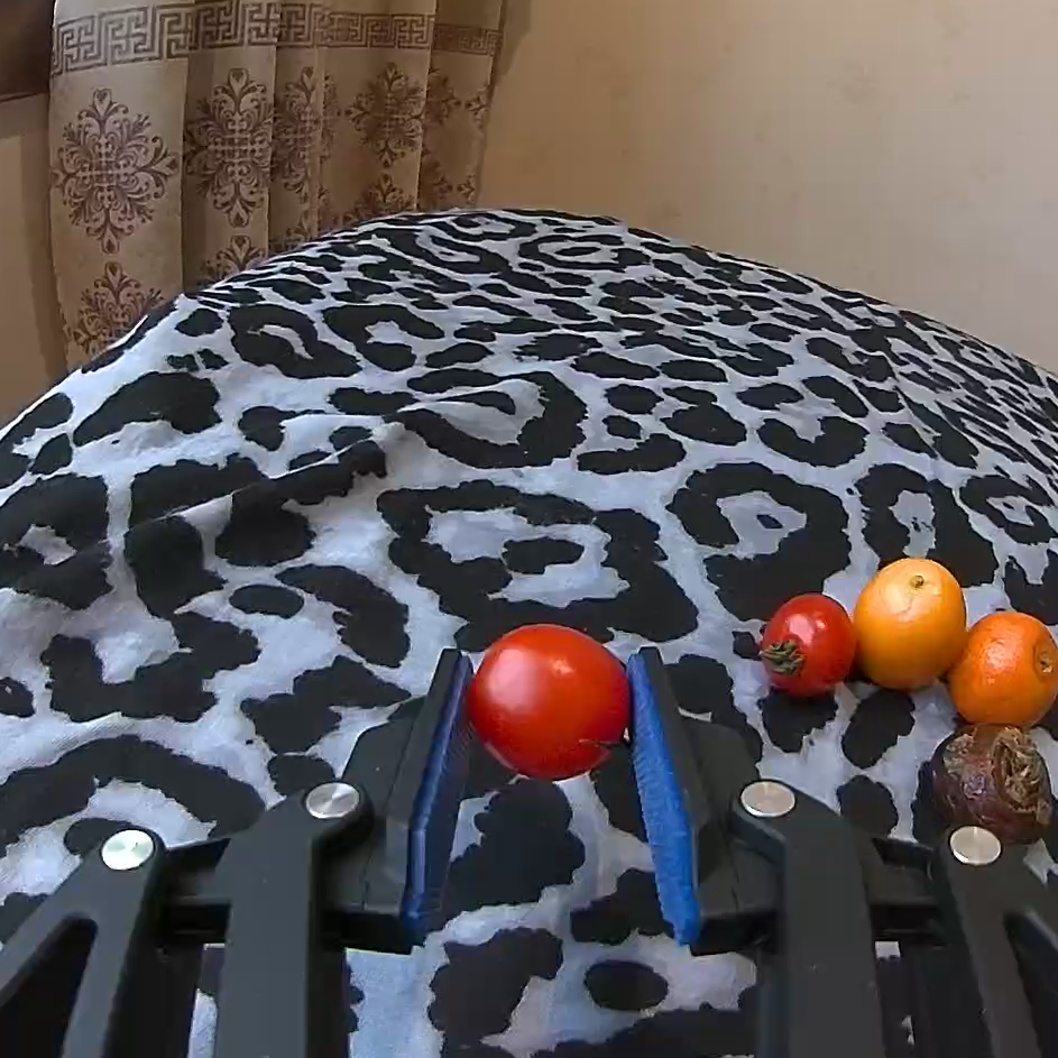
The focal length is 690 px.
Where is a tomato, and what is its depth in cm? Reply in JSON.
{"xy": [546, 696], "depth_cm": 11.0}
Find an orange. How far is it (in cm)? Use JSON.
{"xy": [908, 615], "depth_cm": 17.6}
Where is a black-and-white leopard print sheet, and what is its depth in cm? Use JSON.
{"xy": [410, 438], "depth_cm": 23.1}
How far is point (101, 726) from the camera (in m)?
0.135
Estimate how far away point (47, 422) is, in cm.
20.6
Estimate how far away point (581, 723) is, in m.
0.109
